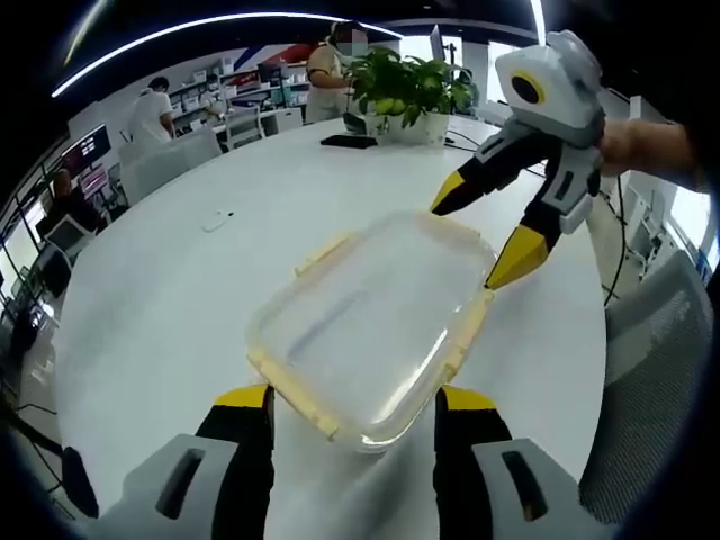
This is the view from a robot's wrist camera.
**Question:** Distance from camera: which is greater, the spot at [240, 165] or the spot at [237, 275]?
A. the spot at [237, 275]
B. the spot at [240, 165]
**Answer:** B

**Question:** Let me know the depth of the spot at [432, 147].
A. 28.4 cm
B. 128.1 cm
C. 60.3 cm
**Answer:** C

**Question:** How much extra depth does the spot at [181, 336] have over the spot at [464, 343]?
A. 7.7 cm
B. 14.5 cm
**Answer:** A

